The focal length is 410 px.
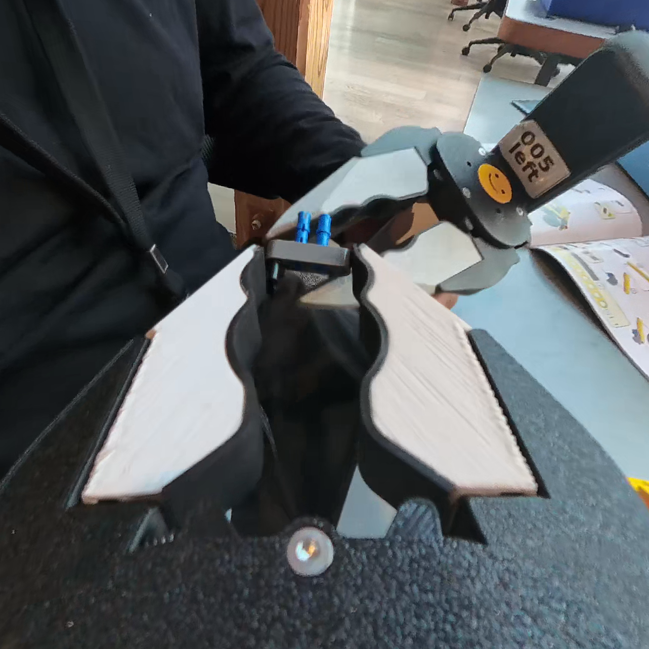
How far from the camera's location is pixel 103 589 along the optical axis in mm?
50

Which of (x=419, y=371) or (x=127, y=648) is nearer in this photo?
(x=127, y=648)

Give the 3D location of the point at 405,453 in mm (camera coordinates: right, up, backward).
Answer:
(13, -21, -70)

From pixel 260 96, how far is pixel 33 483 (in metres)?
0.363

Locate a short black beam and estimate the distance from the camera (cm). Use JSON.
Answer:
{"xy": [308, 256], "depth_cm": 14.3}

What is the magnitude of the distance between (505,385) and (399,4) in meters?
5.054

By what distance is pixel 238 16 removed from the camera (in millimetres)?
312

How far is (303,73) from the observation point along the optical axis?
84.9 cm

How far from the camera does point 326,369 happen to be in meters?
0.263

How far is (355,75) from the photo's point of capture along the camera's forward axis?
8.605 feet

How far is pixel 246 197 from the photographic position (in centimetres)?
105.8

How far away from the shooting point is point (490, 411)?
0.258 feet

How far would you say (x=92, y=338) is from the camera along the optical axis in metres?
0.202

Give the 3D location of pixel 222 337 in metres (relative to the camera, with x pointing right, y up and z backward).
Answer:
(-0.024, -0.002, -0.093)

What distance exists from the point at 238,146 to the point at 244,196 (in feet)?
2.389

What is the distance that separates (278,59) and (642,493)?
0.409m

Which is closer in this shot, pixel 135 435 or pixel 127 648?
pixel 127 648

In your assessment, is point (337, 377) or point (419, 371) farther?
point (337, 377)
